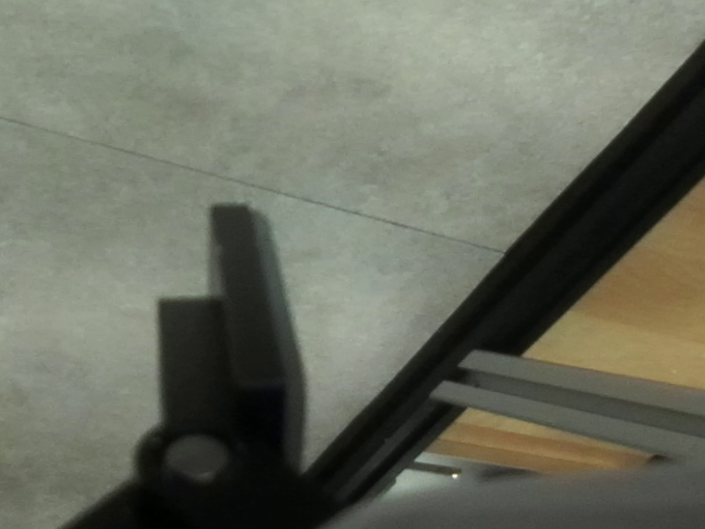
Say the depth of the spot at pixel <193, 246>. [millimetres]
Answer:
Looks like 356 mm.
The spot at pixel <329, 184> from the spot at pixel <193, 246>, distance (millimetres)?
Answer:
Somewhere around 48 mm.
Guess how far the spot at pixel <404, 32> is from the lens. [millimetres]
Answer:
The depth is 314 mm.
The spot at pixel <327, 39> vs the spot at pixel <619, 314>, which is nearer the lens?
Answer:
The spot at pixel <327, 39> is closer.
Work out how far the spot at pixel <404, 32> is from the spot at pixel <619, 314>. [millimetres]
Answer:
Around 173 mm, point to point.
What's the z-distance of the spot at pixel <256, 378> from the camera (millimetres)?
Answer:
114 mm.
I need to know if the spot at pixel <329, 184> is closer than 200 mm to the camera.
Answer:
no
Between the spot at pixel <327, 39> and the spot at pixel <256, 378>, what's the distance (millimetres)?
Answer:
approx 209 mm
